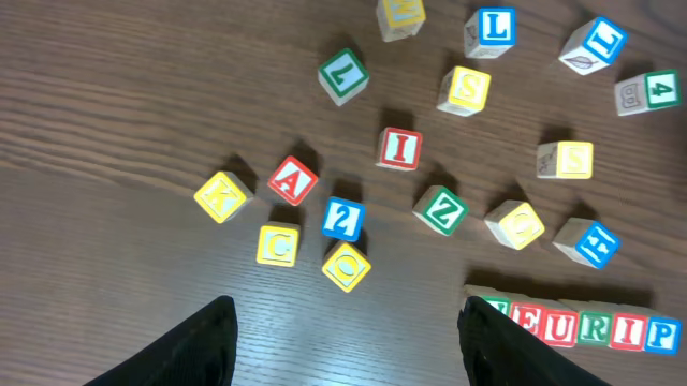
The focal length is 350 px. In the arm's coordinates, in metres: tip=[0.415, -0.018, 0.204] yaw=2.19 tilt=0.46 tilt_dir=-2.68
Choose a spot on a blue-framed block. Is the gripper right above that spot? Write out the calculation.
Blue-framed block: at (341, 226)
Where the gripper would land: (326, 235)
Error right in the picture ≈ 0.012 m
Error up in the picture ≈ 0.007 m
Picture right, in the arm's axes = (cos(yaw), sin(yaw)) = (cos(2.19), sin(2.19)) = (-0.580, 0.814)
Picture up, in the arm's axes = (-sin(yaw), cos(yaw)) = (-0.814, -0.580)
Move = error right * picture right + error up * picture up = 0.012 * (-0.580, 0.814) + 0.007 * (-0.814, -0.580) = (-0.013, 0.006) m
Target = tip + move = (0.415, -0.018) + (-0.013, 0.006) = (0.402, -0.012) m
Distance to move = sqrt((-0.013)^2 + 0.006^2) = 0.014 m
Lined up (within 0.02 m)? 0.014 < 0.02, so yes
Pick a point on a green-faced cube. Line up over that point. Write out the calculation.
Green-faced cube: at (341, 73)
Where the gripper would land: (326, 235)
Error right in the picture ≈ 0.011 m
Error up in the picture ≈ 0.127 m
Picture right, in the arm's axes = (cos(yaw), sin(yaw)) = (cos(2.19), sin(2.19)) = (-0.580, 0.814)
Picture up, in the arm's axes = (-sin(yaw), cos(yaw)) = (-0.814, -0.580)
Move = error right * picture right + error up * picture up = 0.011 * (-0.580, 0.814) + 0.127 * (-0.814, -0.580) = (-0.110, -0.065) m
Target = tip + move = (0.415, -0.018) + (-0.110, -0.065) = (0.305, -0.083) m
Distance to move = sqrt((-0.110)^2 + (-0.065)^2) = 0.128 m
Lined up before moving (within 0.02 m)? 0.128 >= 0.02, so no
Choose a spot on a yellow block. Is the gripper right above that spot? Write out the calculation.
Yellow block: at (347, 267)
Where the gripper would land: (326, 235)
Error right in the picture ≈ 0.016 m
Error up in the picture ≈ -0.025 m
Picture right, in the arm's axes = (cos(yaw), sin(yaw)) = (cos(2.19), sin(2.19)) = (-0.580, 0.814)
Picture up, in the arm's axes = (-sin(yaw), cos(yaw)) = (-0.814, -0.580)
Move = error right * picture right + error up * picture up = 0.016 * (-0.580, 0.814) + (-0.025) * (-0.814, -0.580) = (0.011, 0.028) m
Target = tip + move = (0.415, -0.018) + (0.011, 0.028) = (0.426, 0.010) m
Distance to move = sqrt(0.011^2 + 0.028^2) = 0.030 m
Lined up (within 0.02 m)? 0.030 >= 0.02, so no
